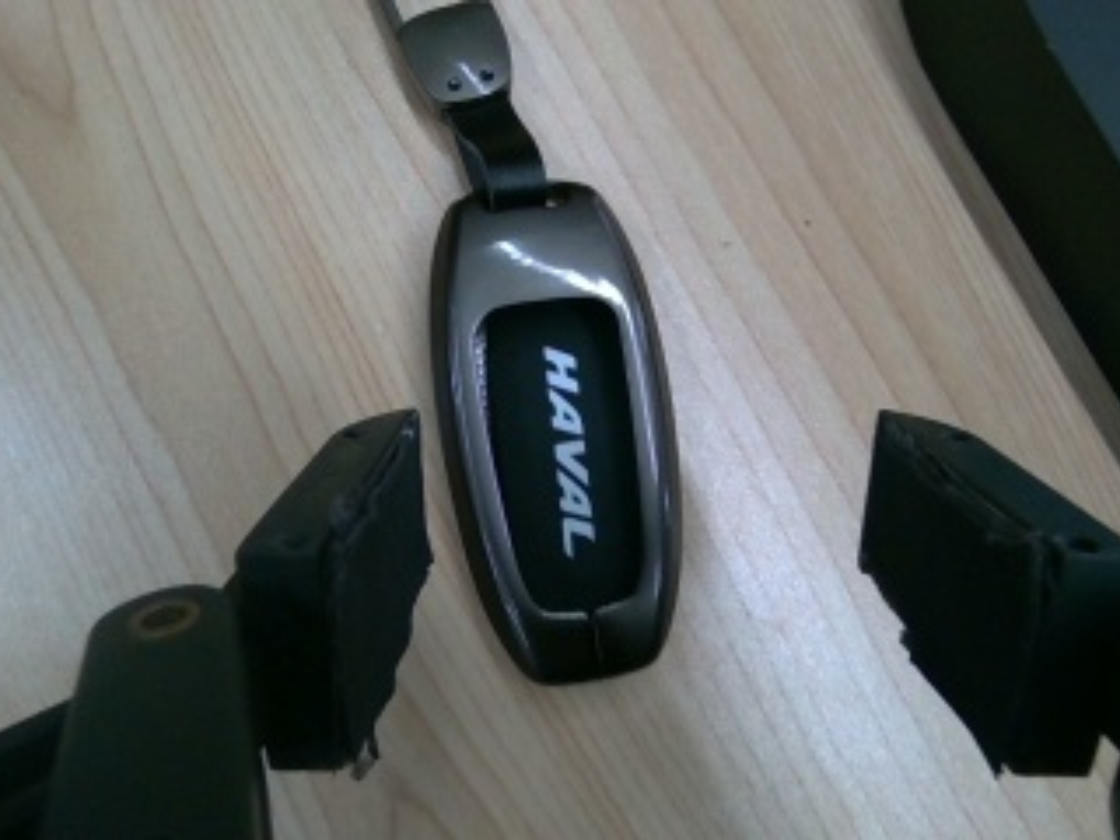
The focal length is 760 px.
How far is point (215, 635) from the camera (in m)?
0.06
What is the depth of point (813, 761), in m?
0.15
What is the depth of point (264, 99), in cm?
15.1
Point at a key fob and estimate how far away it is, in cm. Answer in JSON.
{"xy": [547, 358], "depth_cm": 13.4}
